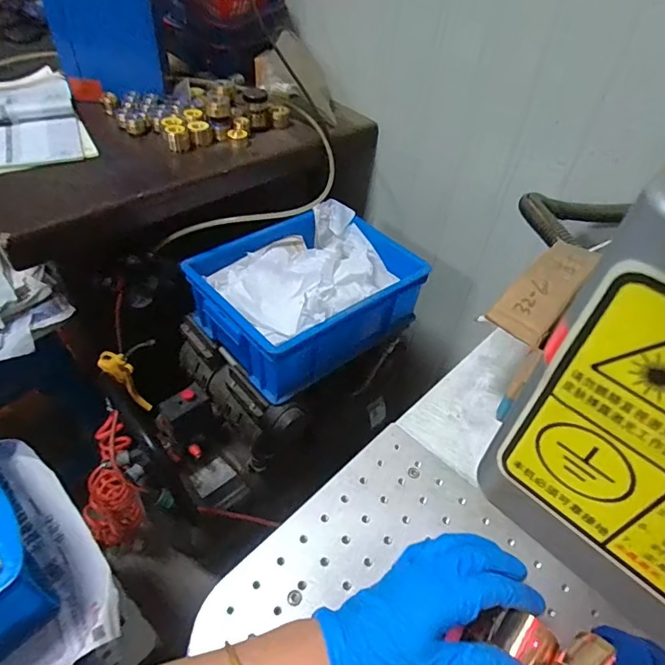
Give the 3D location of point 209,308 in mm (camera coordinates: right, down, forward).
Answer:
(-193, -37, 745)

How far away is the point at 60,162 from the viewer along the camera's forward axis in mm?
731

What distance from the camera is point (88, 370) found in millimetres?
1159

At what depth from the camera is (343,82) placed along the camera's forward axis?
933mm

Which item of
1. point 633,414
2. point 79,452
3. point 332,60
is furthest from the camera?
point 79,452

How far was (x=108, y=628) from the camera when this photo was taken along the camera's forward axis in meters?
0.399

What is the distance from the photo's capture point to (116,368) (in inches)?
31.56

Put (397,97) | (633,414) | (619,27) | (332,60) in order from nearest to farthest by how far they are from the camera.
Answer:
(633,414)
(619,27)
(397,97)
(332,60)

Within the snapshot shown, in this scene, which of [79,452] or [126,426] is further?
[79,452]

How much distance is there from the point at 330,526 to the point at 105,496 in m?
0.621

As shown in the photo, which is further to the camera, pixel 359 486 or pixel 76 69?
pixel 76 69

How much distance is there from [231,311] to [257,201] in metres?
0.228

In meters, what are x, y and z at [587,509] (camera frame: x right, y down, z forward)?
(0.059, 0.041, 0.110)

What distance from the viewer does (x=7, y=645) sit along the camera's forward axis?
1.267 ft

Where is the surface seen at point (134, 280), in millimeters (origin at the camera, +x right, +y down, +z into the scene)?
(-332, -87, 801)

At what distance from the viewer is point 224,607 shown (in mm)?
357

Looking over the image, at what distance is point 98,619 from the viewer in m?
0.401

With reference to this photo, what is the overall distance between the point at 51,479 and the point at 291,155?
0.627 metres

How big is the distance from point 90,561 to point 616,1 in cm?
91.0

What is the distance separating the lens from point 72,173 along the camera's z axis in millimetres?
729

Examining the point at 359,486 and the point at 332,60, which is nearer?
the point at 359,486

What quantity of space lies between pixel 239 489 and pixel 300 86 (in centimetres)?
74.3

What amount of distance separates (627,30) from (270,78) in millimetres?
561
